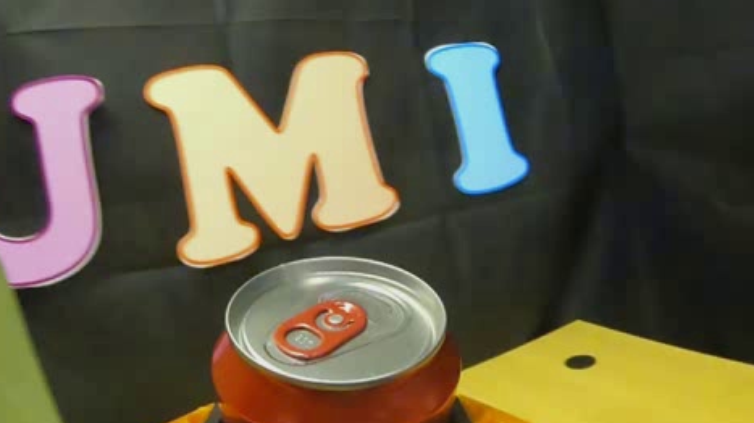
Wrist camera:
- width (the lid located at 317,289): 4.8 centimetres.
